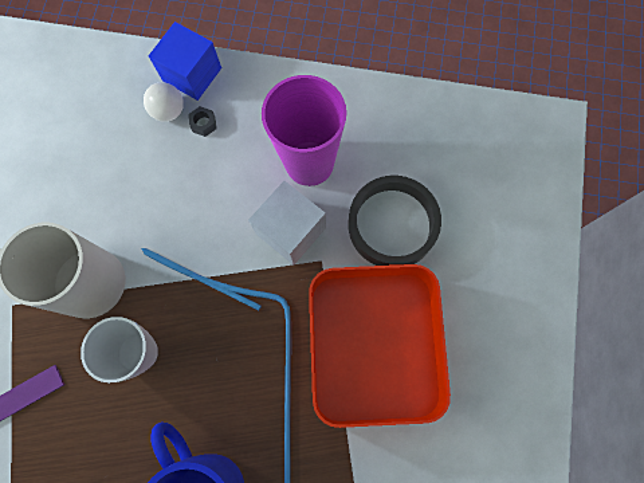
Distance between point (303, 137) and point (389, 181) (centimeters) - 10.2cm
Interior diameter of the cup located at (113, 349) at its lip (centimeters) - 5.0cm
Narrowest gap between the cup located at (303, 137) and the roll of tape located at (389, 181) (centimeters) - 3.6cm
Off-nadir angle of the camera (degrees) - 15°
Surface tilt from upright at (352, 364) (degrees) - 90°
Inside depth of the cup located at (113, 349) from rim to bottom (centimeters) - 5.6cm
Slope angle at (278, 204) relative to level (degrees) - 0°
